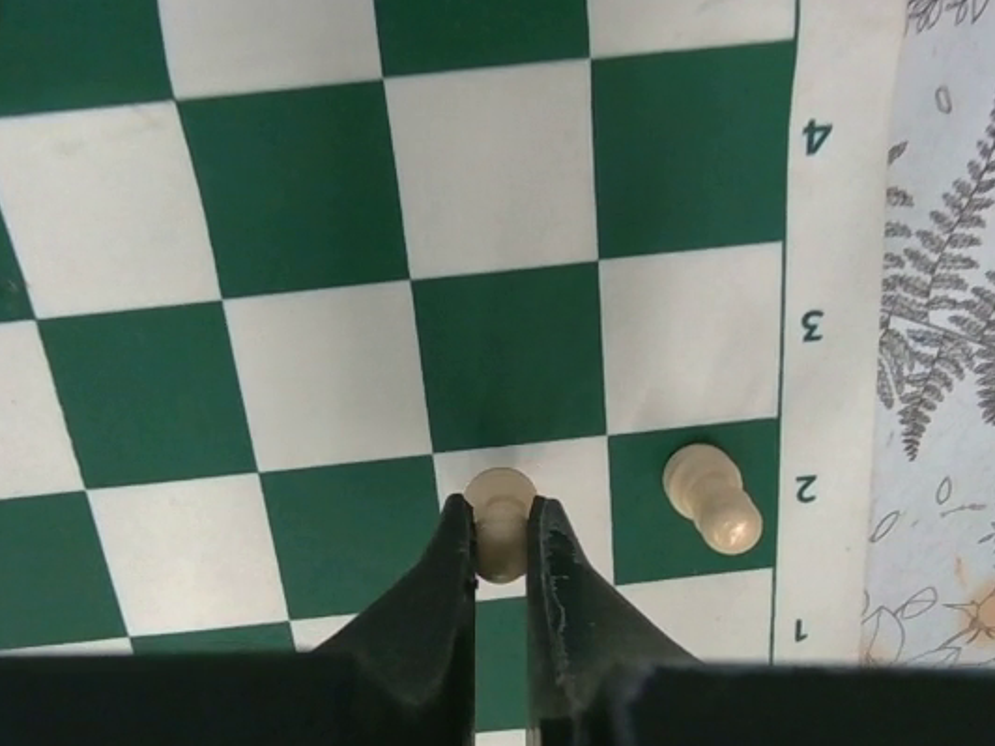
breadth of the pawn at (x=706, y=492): 1.4 cm
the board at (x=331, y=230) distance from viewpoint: 15.4 cm
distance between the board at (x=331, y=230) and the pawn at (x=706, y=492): 8.8 cm
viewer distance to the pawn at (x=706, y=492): 16.0 cm
